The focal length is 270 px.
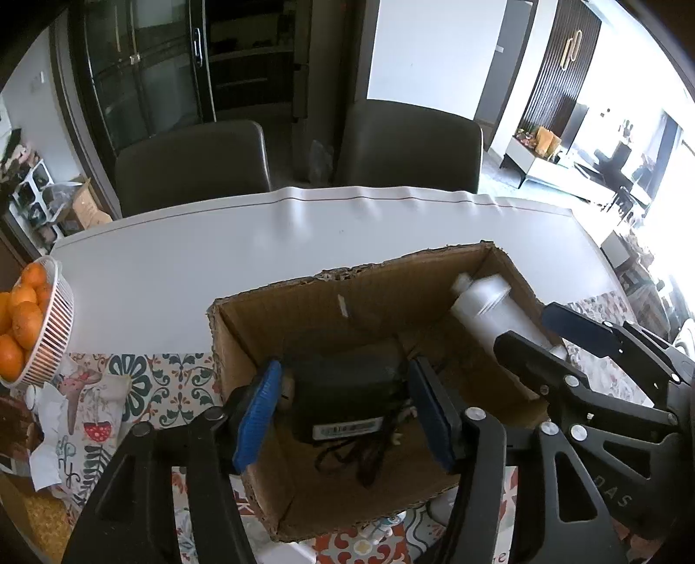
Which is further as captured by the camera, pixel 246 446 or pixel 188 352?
pixel 188 352

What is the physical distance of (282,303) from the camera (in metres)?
0.173

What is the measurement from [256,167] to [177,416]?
1.432 feet

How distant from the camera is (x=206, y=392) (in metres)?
0.263

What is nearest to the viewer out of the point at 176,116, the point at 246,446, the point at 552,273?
the point at 246,446

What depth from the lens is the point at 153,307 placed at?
310 mm

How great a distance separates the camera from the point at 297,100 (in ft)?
3.765

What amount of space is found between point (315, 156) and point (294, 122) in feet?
0.843

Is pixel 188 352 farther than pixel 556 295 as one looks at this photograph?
No

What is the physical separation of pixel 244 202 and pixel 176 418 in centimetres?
36.1

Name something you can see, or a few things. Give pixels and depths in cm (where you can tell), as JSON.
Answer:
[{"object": "table", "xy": [217, 247], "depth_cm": 37.4}, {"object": "cardboard box", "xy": [478, 278]}, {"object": "black adapter", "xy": [348, 386]}]

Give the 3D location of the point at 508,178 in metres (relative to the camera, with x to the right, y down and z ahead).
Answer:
(1.609, -1.143, 2.083)

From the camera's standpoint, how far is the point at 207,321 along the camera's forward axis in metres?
0.310

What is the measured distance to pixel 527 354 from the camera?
0.325 feet

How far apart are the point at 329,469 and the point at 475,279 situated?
0.234m

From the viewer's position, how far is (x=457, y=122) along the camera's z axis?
0.541 metres

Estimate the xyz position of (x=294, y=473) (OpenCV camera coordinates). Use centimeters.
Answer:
(-4.9, 17.5, 21.7)

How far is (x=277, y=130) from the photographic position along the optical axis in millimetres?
2063
